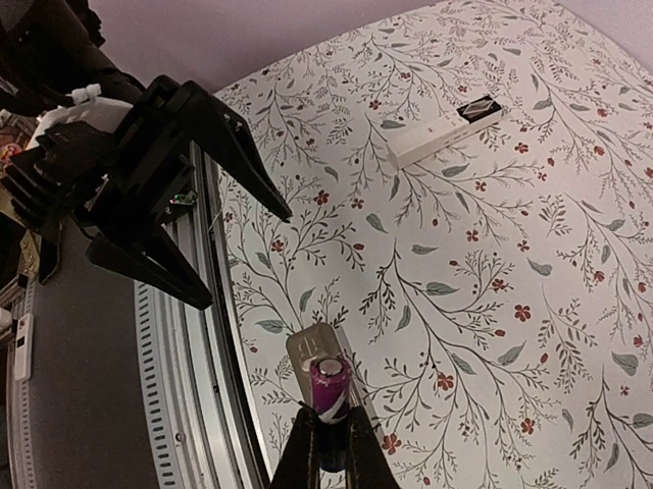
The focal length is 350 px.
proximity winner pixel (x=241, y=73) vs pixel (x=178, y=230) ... pixel (x=178, y=230)
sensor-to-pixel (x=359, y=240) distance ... 37.0 centimeters
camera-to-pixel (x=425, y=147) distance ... 37.7 centimeters
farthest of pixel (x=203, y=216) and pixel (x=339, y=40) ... pixel (x=339, y=40)
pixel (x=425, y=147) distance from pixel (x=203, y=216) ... 30.4 centimeters
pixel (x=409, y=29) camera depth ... 52.7 centimeters
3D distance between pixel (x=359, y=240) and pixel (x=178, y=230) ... 26.6 centimeters
